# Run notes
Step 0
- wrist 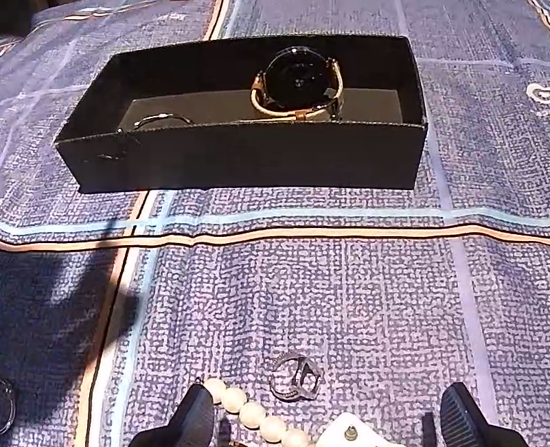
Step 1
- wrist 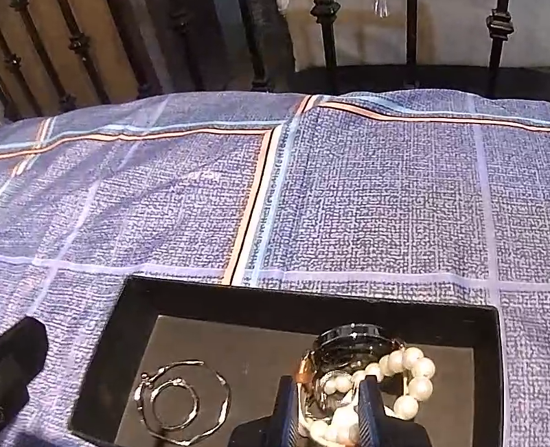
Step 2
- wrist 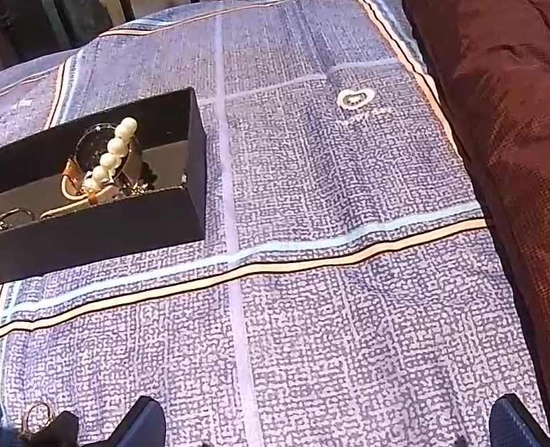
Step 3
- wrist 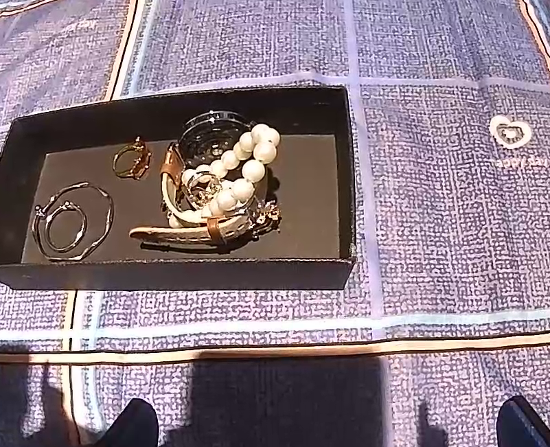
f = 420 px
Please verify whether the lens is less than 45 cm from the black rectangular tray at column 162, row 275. Yes
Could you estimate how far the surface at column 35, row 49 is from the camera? The camera is separated from the surface at column 35, row 49 by 28.6 cm.
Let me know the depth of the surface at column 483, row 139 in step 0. Seen from the camera, the surface at column 483, row 139 in step 0 lies at a depth of 23.2 cm.
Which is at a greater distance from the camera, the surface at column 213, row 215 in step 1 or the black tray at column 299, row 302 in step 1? Of the surface at column 213, row 215 in step 1 and the black tray at column 299, row 302 in step 1, the more remote from the camera is the surface at column 213, row 215 in step 1.
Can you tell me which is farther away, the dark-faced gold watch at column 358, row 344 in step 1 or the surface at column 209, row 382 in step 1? In terms of distance to the camera, between the dark-faced gold watch at column 358, row 344 in step 1 and the surface at column 209, row 382 in step 1 the larger belongs to the surface at column 209, row 382 in step 1.
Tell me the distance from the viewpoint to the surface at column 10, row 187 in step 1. The distance between the camera and the surface at column 10, row 187 in step 1 comes out to 38.7 cm.
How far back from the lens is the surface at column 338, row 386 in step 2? Measured from the camera, the surface at column 338, row 386 in step 2 is 16.7 cm away.
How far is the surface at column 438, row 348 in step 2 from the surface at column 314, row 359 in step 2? As the crow flies, the surface at column 438, row 348 in step 2 to the surface at column 314, row 359 in step 2 is 5.4 cm.
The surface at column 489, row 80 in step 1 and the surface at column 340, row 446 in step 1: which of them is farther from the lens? Given the surface at column 489, row 80 in step 1 and the surface at column 340, row 446 in step 1, the farther one from the lens is the surface at column 489, row 80 in step 1.
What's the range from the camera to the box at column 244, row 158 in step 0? The box at column 244, row 158 in step 0 sits 21.0 cm from the camera.
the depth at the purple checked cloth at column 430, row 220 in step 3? As far as I can tell, the purple checked cloth at column 430, row 220 in step 3 is 21.5 cm from the camera.
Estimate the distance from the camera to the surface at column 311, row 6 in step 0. Relative to the camera, the surface at column 311, row 6 in step 0 sits at a depth of 34.9 cm.
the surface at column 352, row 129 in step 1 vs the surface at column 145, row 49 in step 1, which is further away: Of the surface at column 352, row 129 in step 1 and the surface at column 145, row 49 in step 1, the camera is farther from the surface at column 145, row 49 in step 1.
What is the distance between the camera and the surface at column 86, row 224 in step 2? From where the picture was taken, the surface at column 86, row 224 in step 2 is about 21.1 cm away.
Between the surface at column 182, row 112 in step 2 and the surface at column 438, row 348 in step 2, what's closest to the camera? Out of the surface at column 182, row 112 in step 2 and the surface at column 438, row 348 in step 2, closest to the camera is the surface at column 438, row 348 in step 2.
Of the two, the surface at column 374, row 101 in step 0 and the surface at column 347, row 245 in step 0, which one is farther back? For the surface at column 374, row 101 in step 0 versus the surface at column 347, row 245 in step 0, the deeper object is the surface at column 374, row 101 in step 0.
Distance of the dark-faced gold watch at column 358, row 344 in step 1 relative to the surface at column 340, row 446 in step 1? Measured point to point, the surface at column 340, row 446 in step 1 and the dark-faced gold watch at column 358, row 344 in step 1 are 4.8 cm apart.
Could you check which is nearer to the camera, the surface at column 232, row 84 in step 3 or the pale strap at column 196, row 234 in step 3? Of the surface at column 232, row 84 in step 3 and the pale strap at column 196, row 234 in step 3, the lower depth value goes to the pale strap at column 196, row 234 in step 3.
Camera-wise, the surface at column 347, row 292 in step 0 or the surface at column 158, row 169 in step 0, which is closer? Out of the surface at column 347, row 292 in step 0 and the surface at column 158, row 169 in step 0, closest to the camera is the surface at column 347, row 292 in step 0.
